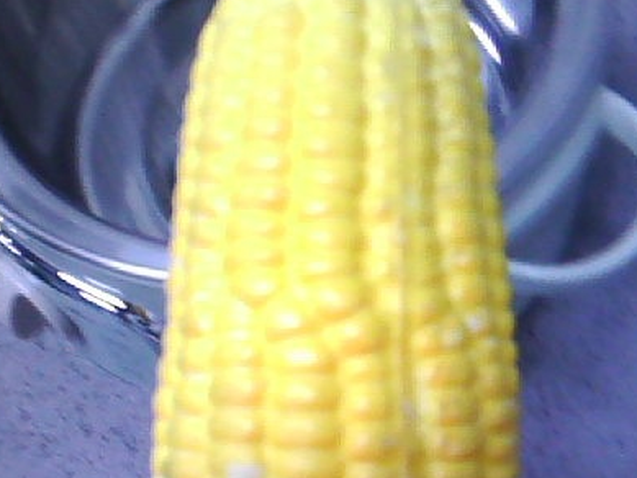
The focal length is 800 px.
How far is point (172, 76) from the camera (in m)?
0.386
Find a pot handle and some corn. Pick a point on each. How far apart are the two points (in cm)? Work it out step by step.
Pot handle: at (626, 125), depth ≈ 25.2 cm
Corn: at (336, 455), depth ≈ 8.3 cm
Difference across the image ≈ 12.4 cm
Depth difference = 25.2 - 8.3 = 16.9 cm
Total distance = sqrt(difference across the image^2 + depth difference^2) = sqrt(12.4^2 + 16.9^2) = 21.0 cm
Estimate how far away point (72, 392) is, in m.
0.371
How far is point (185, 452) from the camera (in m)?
0.087
